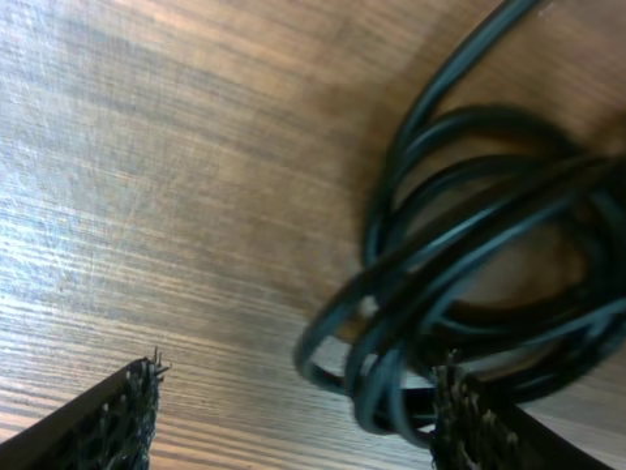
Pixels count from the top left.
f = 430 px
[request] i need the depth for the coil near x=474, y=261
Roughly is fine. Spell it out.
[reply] Eleven centimetres
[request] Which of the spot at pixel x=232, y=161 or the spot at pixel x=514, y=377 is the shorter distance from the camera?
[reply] The spot at pixel x=232, y=161
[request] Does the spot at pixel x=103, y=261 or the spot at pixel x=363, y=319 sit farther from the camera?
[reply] The spot at pixel x=363, y=319
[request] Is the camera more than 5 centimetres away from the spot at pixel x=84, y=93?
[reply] Yes
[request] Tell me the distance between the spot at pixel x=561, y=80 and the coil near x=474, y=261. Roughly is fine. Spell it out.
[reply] Six centimetres
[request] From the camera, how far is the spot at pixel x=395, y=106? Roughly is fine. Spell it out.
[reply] Twelve centimetres
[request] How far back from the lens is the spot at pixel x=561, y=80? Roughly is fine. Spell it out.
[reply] Twelve centimetres
